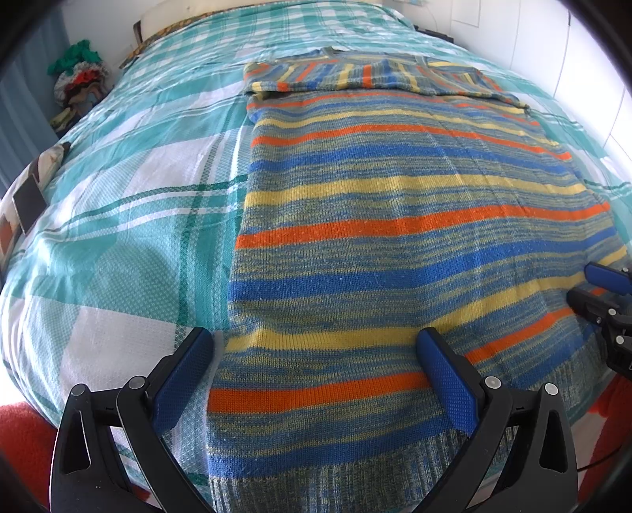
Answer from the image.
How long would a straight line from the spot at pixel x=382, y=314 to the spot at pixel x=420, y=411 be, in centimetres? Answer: 4cm
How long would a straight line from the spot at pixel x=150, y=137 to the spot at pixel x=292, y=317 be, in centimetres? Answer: 26cm
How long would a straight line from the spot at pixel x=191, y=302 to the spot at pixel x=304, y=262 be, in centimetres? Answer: 6cm
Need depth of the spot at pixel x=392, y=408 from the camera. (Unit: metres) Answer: 0.07m
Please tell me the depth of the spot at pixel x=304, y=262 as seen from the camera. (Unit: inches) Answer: 4in
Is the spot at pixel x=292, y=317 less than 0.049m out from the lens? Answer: no
